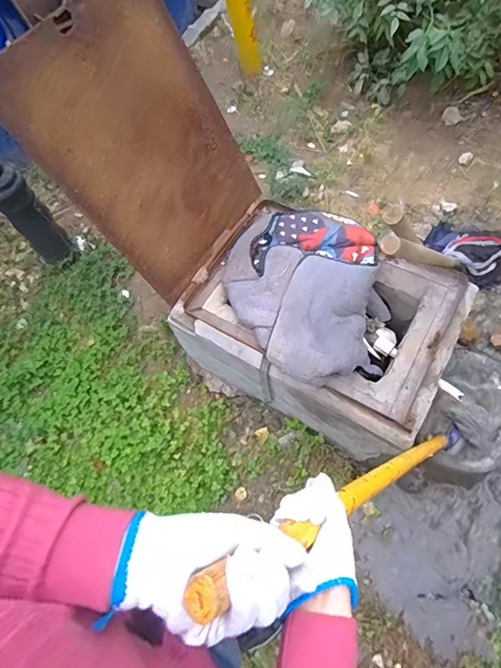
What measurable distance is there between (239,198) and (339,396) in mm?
727

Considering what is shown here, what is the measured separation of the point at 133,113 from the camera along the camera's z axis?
3.538 feet

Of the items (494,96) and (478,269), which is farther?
(494,96)

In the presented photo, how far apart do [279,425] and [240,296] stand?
52.7cm

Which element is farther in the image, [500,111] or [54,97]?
[500,111]

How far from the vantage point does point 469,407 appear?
131.9 centimetres

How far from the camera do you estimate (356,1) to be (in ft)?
6.290

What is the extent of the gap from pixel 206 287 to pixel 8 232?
1.439m

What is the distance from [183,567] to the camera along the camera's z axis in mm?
357

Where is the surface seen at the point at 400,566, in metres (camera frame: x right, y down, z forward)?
(0.465, 0.708, 1.376)

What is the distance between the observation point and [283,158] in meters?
2.149

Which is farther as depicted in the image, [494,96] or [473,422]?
[494,96]

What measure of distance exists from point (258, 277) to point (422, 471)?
33.60 inches

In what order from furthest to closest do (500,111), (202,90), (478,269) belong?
(500,111) > (478,269) > (202,90)

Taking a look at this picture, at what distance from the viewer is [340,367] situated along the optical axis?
110.5cm

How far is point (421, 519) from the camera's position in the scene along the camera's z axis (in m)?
1.416

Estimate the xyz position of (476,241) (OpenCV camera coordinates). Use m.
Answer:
(0.908, -0.375, 1.678)

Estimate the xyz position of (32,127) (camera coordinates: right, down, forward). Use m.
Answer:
(-0.468, -0.448, 0.939)

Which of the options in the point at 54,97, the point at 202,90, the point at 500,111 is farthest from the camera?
the point at 500,111

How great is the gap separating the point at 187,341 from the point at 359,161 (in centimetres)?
132.5

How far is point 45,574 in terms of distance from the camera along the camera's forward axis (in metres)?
0.348

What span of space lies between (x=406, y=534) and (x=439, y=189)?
1450 mm

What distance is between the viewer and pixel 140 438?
158.8cm
